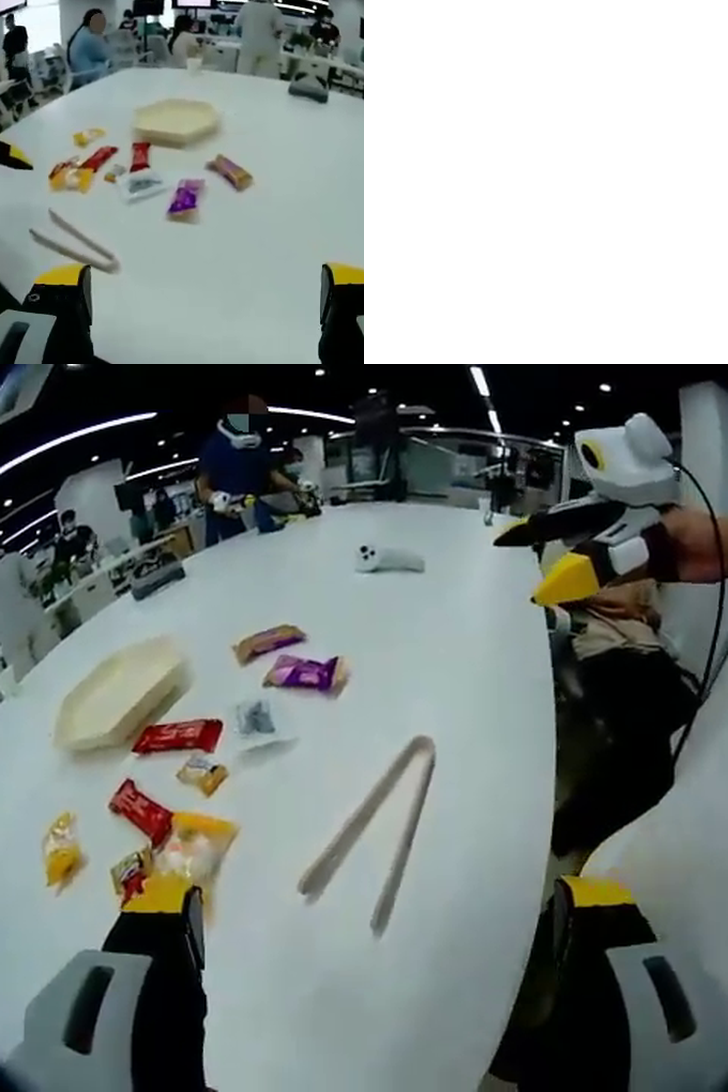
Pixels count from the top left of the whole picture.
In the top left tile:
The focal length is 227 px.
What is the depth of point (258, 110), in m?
0.658
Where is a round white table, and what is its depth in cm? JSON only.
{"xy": [288, 260], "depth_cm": 24.6}
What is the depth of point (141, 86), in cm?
85.4
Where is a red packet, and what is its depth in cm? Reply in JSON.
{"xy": [97, 157], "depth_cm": 39.1}
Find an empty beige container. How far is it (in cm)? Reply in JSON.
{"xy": [173, 120], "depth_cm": 55.5}
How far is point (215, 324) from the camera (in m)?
0.181
